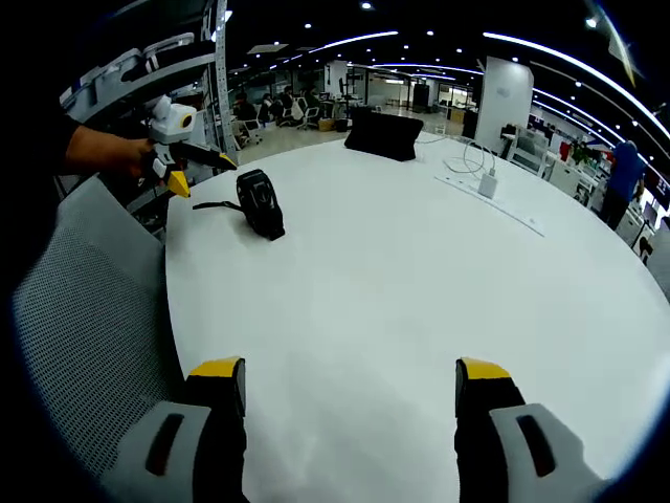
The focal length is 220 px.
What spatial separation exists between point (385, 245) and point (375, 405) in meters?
0.199

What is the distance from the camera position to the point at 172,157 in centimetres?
24.5

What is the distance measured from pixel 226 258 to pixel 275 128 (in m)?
5.549

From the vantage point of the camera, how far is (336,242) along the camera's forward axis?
0.299 metres

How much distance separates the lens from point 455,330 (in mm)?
196

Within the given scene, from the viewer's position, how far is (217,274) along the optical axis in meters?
0.258

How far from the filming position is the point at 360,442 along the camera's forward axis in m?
0.126

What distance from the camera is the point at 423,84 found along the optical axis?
4.453 metres

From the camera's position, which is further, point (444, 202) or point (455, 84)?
point (455, 84)

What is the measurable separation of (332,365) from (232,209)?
346mm

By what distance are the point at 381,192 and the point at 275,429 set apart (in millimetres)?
404

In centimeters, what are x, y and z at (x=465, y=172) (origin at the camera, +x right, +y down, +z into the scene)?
(34.4, -24.1, 53.0)

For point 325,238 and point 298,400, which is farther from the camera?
point 325,238

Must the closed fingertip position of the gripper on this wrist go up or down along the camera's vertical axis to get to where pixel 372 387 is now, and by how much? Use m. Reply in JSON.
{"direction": "down", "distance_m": 0.045}

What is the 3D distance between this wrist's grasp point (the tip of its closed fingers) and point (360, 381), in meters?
0.059

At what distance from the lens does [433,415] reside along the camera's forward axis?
0.451ft

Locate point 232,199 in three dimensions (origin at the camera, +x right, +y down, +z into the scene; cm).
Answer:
(-23.1, -12.1, 41.4)

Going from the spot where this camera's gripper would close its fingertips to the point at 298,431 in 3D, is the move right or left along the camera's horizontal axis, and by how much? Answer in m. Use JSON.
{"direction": "left", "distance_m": 0.039}

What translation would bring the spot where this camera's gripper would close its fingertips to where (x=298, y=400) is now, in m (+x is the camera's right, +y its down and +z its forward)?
(-0.040, 0.055, 0.027)

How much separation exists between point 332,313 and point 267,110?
555.3cm

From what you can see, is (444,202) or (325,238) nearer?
(325,238)

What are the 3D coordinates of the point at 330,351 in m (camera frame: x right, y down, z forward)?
(-0.012, 0.084, 0.187)

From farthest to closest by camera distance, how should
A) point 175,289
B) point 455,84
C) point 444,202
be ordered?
point 455,84 > point 444,202 > point 175,289

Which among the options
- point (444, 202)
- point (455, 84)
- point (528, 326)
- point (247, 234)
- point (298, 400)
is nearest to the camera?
point (298, 400)

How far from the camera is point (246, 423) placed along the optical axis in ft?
0.433

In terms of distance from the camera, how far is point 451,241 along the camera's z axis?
0.301 m

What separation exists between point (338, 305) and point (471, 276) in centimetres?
17.1
